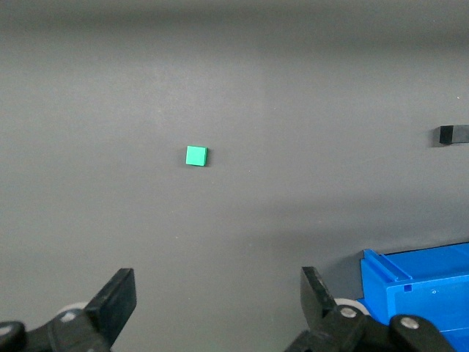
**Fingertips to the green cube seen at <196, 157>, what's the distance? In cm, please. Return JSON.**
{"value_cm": 42.1}

